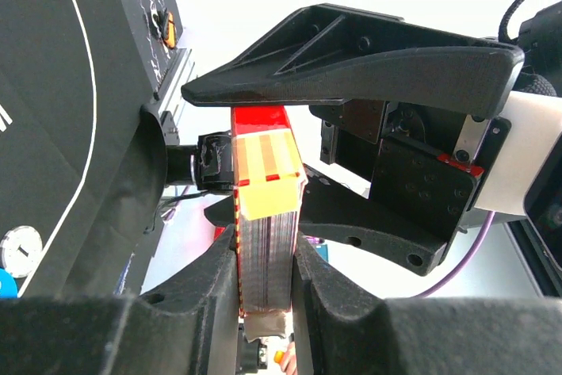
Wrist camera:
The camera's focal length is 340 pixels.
(1) How wide is the white chip located at [19, 253], so I know how far to open the claw?
[A] 17 mm [B] 79 mm [C] 37 mm [D] 170 mm
Solution: C
(2) distance from camera to the white chip located at [19, 253]?
[A] 260 mm [B] 529 mm [C] 128 mm [D] 63 mm
Solution: A
